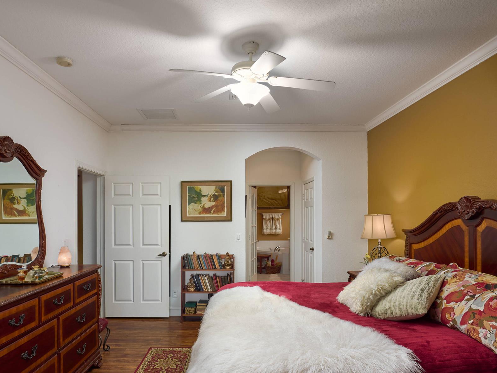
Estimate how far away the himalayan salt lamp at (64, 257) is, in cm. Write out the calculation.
Edges: (64, 245), (64, 266)
Physical size ≈ 19.8 cm
Size in the image = 266 - 245 = 21 px
Focal length ≈ 340 px
Distance from the camera = focal length · physical size / size in the image = 340 · 19.8 / 21 = 320.6 cm
